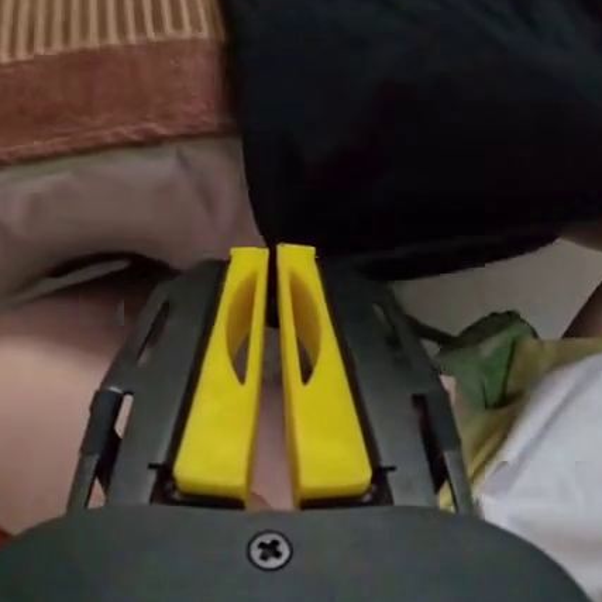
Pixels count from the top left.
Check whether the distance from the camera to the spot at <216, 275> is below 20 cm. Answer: yes
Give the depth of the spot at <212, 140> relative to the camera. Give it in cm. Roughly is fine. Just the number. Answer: 20
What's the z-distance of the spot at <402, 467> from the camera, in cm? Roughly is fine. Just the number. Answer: 7
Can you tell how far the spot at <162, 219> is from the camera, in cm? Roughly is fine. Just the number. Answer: 22
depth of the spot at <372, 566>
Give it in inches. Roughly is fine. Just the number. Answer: 2
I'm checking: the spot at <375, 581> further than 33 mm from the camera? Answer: yes
